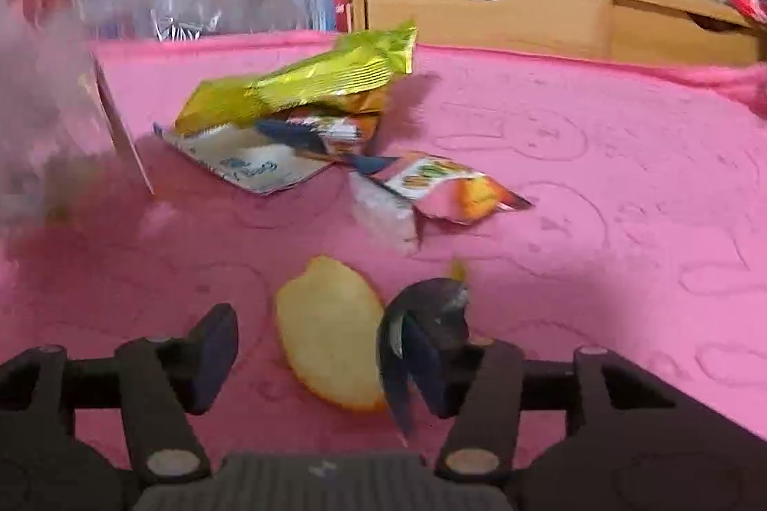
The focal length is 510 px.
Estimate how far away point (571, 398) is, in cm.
7.4
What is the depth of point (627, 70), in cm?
40.2
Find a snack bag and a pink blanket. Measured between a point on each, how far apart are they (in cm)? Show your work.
Snack bag: pixel (442, 190), depth ~ 21.4 cm
Pink blanket: pixel (683, 240), depth ~ 20.8 cm
Gap in the image plane ~ 12.9 cm
Depth gap = 21.4 - 20.8 = 0.6 cm
Total distance = sqrt(gap in the image plane**2 + depth gap**2) = sqrt(12.9**2 + 0.6**2) = 12.9 cm
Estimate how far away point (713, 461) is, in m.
0.046
